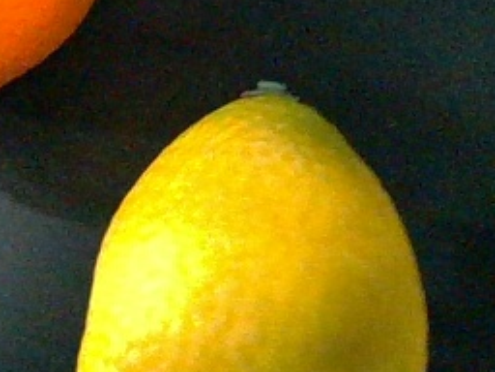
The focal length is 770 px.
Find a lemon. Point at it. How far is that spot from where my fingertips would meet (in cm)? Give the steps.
Where the fingertips would meet: pixel (247, 361), depth ≈ 10.0 cm
Lemon: pixel (254, 347), depth ≈ 9.9 cm
Forward = object depth − fingertip depth = 9.9 − 10.0 = -0.1 cm
Right of the fingertips ≈ 0.1 cm
Down from the fingertips ≈ -0.2 cm
Distance = √(forward² + right² + down²) = √((-0.1)² + 0.1² + (-0.2)²) = 0.2 cm
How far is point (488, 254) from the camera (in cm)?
14.1
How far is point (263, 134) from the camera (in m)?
0.11
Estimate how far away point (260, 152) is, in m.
0.11
